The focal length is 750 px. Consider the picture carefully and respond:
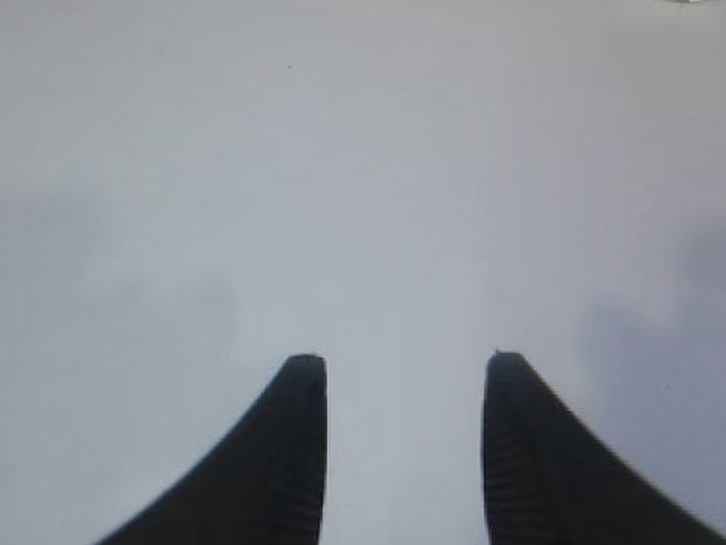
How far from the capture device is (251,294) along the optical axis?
0.335 meters

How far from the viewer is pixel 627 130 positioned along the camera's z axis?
1.123ft

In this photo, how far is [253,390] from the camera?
0.322 metres

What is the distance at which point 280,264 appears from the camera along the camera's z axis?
1.110ft

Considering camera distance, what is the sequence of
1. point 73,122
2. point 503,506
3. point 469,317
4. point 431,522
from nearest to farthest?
1. point 503,506
2. point 431,522
3. point 469,317
4. point 73,122

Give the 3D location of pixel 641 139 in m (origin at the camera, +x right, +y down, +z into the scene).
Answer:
(0.129, -0.062, 0.340)

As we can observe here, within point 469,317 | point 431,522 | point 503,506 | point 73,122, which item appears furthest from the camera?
point 73,122

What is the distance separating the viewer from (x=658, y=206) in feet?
1.080

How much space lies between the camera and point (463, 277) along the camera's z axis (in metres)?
0.328

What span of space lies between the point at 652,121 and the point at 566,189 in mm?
54

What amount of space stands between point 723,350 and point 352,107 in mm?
197

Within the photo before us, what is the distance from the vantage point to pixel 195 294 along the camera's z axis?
1.109 feet

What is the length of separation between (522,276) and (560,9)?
14.3cm

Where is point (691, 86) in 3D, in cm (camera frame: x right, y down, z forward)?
(15.6, -8.8, 34.6)

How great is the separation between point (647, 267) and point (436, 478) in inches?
4.99

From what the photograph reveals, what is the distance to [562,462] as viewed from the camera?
87mm

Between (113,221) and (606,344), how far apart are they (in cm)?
22.8

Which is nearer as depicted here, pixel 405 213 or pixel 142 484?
pixel 142 484

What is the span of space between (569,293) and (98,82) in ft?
0.831

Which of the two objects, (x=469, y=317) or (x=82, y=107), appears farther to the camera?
(x=82, y=107)

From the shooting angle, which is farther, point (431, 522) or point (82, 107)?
point (82, 107)

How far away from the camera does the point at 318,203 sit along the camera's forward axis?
1.134ft

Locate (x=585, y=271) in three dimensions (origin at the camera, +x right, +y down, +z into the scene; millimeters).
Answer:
(96, 0, 323)
